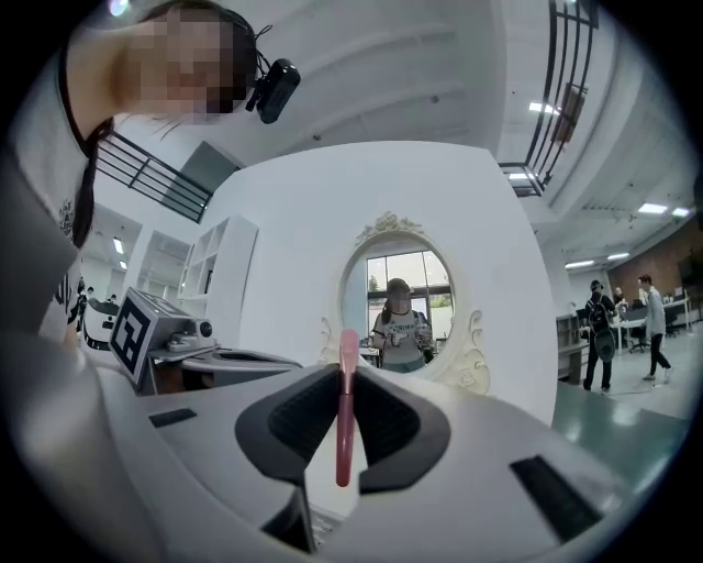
Answer this for the image: the surface at [258, 286] closer to the camera than the surface at [386, 133]? Return JSON.
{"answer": true}
Give me the direct distance from the surface at [257, 157] to the surface at [484, 316]. Answer in centimetres. Round it. Return JSON.
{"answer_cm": 673}
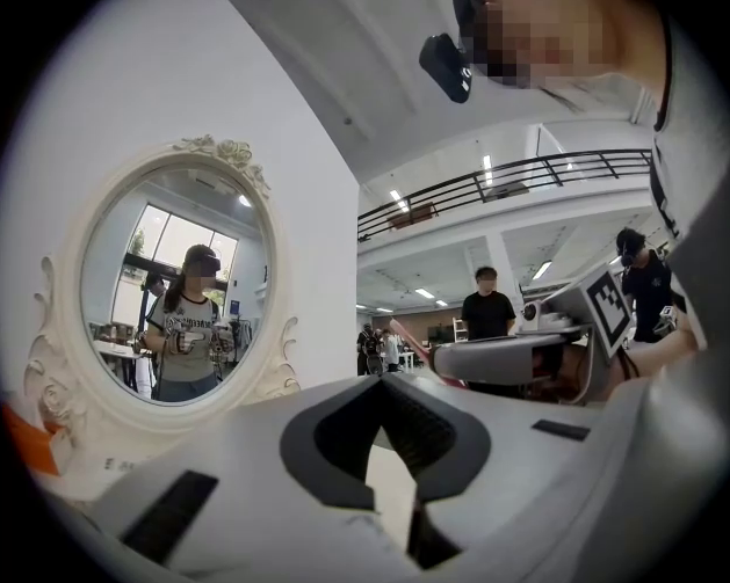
Answer this for the image: the surface at [224, 329] closer to the camera than the surface at [277, 373]? Return JSON.
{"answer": true}
Give me the direct distance from the surface at [281, 228] to the surface at [290, 215]. Answer in centimetres. Round it. Return JSON.
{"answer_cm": 7}
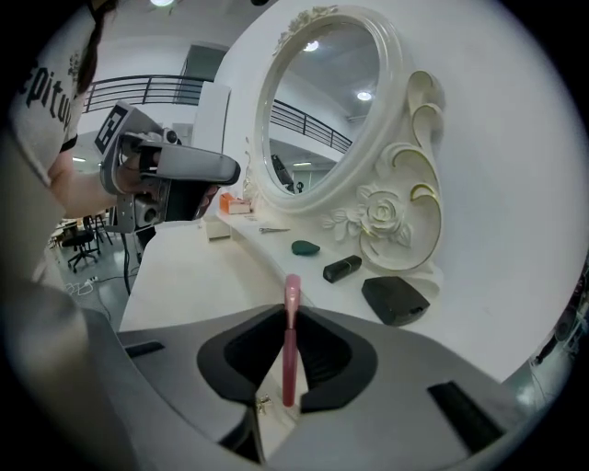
Answer this for the image: the surface at [364, 150] closer to the camera than the surface at [424, 237]? Return JSON.
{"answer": false}
Give me the direct distance from the surface at [424, 237] to the surface at [393, 282]. Answer in centimetres. Round it. Return JSON.
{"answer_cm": 7}
